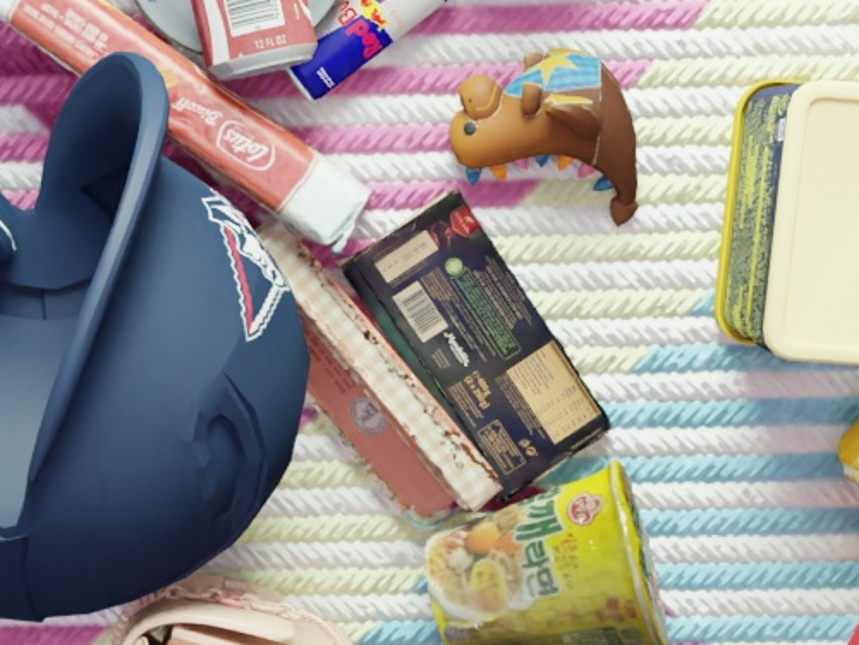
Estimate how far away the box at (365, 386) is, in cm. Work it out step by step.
Edge pixels: (258, 232), (475, 511)
Real span ≈ 18.1 cm
Span in the image = √((475 − 258)² + (511 − 232)²) = 353 px
Focal length ≈ 1580 px
Distance = focal length × real span / span in the image = 1580 × 18.1 / 353 = 81.0 cm
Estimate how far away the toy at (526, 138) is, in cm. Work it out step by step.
Edge pixels: (448, 137), (636, 137)
Real span ≈ 9.5 cm
Span in the image = 636 − 448 = 188 px
Distance = focal length × real span / span in the image = 1580 × 9.5 / 188 = 79.8 cm
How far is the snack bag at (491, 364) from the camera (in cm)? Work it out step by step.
Edge pixels: (398, 229), (555, 466)
Real span ≈ 14.8 cm
Span in the image = √((555 − 398)² + (466 − 229)²) = 284 px
Distance = focal length × real span / span in the image = 1580 × 14.8 / 284 = 82.3 cm
